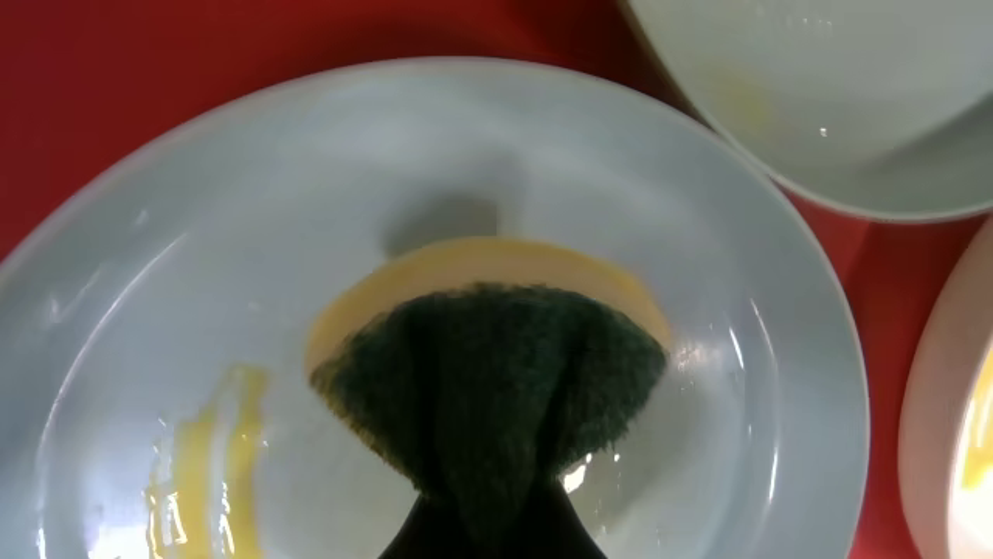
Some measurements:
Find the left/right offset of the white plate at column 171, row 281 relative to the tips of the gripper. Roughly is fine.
Left by 6 cm.
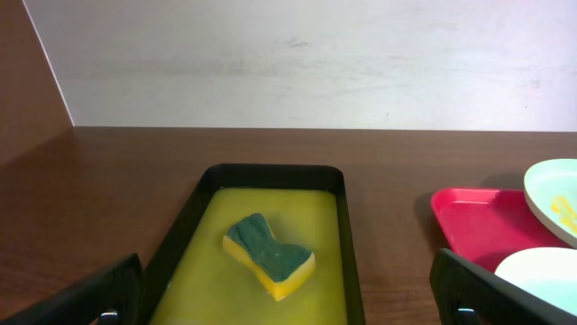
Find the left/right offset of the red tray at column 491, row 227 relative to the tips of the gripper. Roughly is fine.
Right by 24 cm.
